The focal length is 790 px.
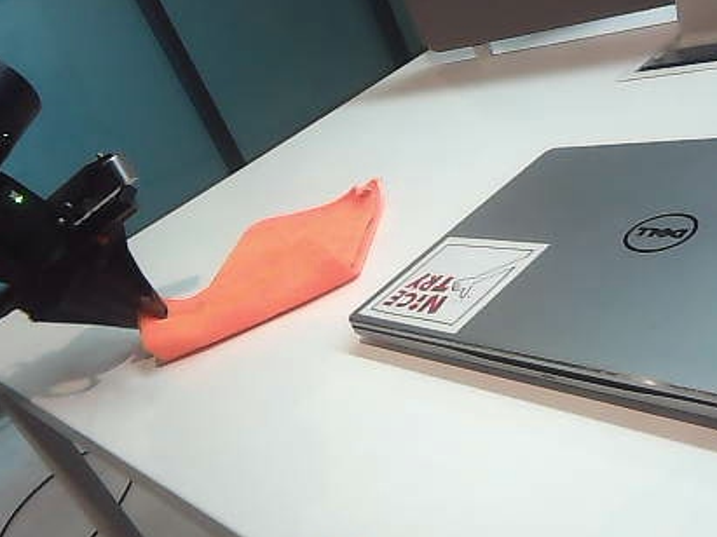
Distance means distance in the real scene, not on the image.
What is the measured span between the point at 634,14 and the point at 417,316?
0.610m

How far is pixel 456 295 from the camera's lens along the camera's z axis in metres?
0.465

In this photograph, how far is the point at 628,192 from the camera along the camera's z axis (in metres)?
0.485

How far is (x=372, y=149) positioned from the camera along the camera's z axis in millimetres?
912

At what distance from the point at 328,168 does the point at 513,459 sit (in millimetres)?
617

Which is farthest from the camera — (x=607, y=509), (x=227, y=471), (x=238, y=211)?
(x=238, y=211)

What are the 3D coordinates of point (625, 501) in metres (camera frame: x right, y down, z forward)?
(0.103, 0.090, 0.302)

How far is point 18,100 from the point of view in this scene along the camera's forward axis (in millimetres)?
588

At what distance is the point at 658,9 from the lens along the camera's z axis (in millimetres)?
867

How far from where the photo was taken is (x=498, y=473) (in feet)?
1.134

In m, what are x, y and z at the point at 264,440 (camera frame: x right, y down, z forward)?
(-0.053, 0.098, 0.456)

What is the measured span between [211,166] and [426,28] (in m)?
2.277

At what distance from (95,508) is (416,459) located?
76.2 centimetres

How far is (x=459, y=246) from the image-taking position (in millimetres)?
524

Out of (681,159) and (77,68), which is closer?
(681,159)

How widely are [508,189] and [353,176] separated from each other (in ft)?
0.982

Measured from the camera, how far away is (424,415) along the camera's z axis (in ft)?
1.342

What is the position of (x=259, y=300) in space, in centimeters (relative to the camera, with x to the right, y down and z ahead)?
(-7.5, 2.4, 60.5)

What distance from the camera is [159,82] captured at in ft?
10.325

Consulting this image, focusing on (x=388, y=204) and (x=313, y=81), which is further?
(x=313, y=81)

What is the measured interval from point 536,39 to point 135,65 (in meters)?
2.373

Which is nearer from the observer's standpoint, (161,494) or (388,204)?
(161,494)

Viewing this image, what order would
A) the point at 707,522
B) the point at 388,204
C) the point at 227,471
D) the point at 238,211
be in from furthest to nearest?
the point at 238,211
the point at 388,204
the point at 227,471
the point at 707,522
